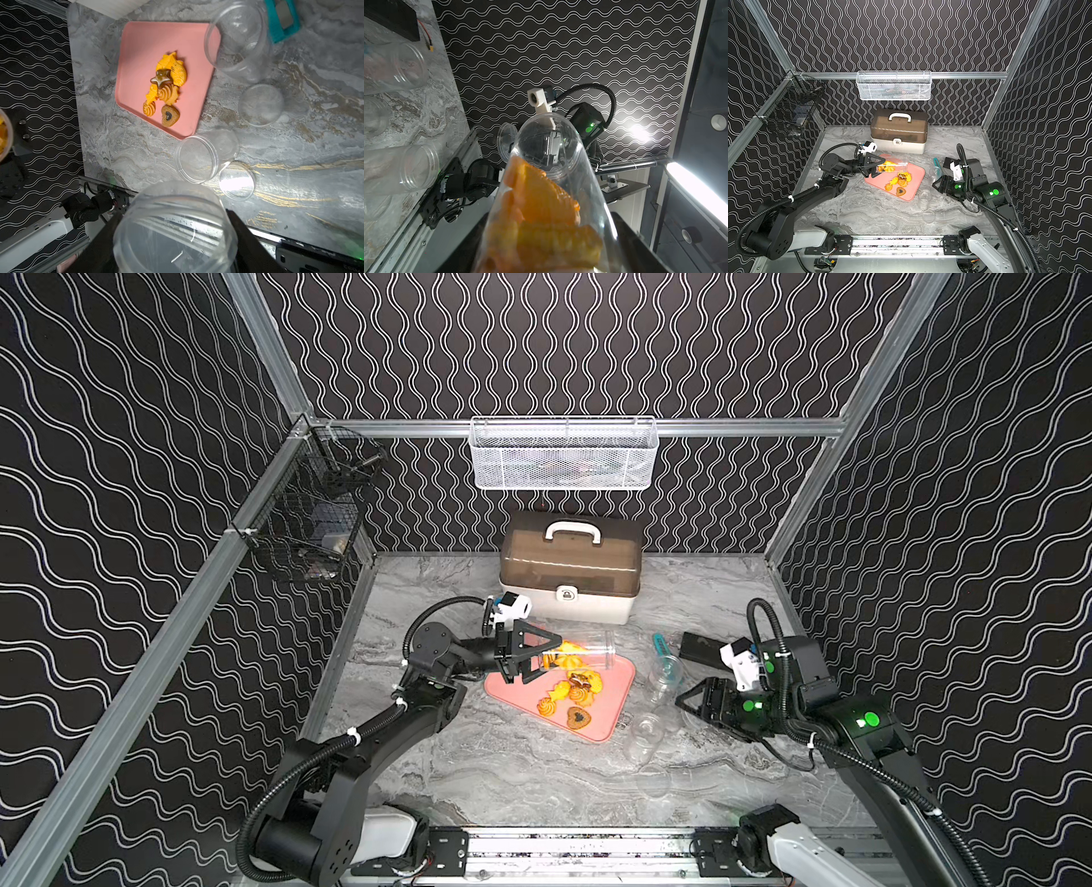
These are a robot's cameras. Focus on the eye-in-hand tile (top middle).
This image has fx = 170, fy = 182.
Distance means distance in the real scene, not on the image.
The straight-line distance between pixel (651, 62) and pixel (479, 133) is 78.7 cm.
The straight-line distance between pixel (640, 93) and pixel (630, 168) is 36.5 cm.
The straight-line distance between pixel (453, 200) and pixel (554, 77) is 52.6 cm.
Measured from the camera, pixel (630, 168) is 87.5 cm away.
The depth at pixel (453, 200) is 50.6 cm.
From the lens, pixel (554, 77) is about 68.4 cm away.
